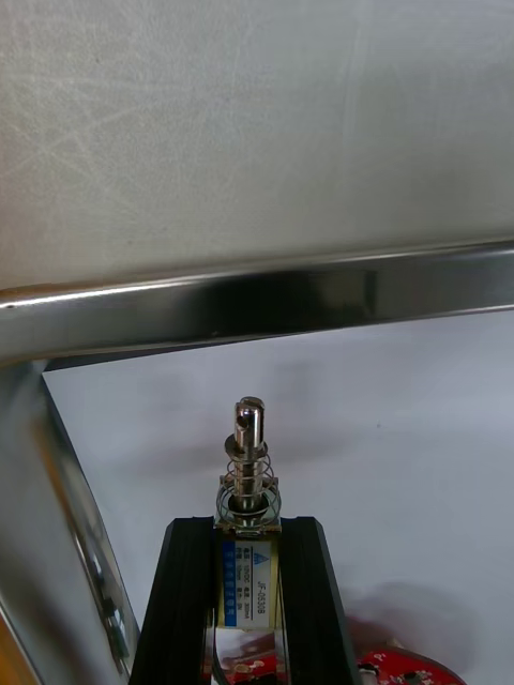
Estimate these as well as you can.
(1) Is the distance from the camera to pixel 450,569 greater than the distance to the metal tray located at 258,306?
Solution: Yes.
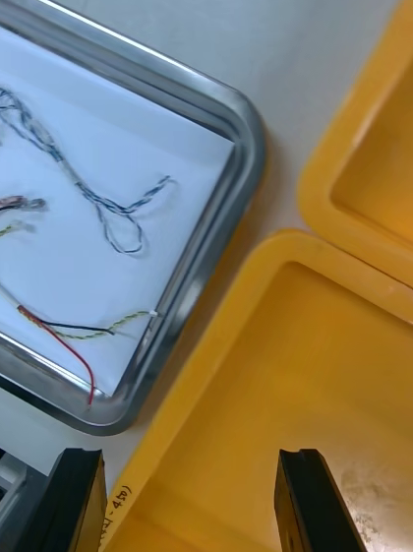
(2) Is the distance from the camera to pixel 43,254 greater than the distance to pixel 297,32?
Solution: Yes.
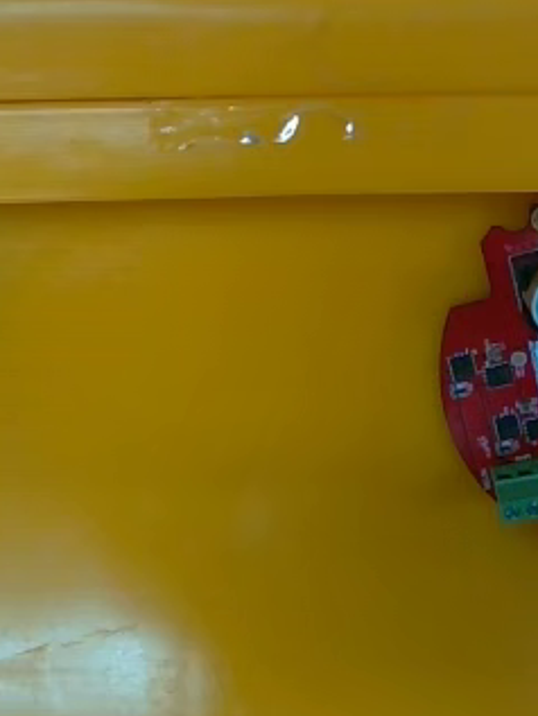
(3) Is the distance from the camera to pixel 150,147 greater than the distance to pixel 378,290?
Solution: No.
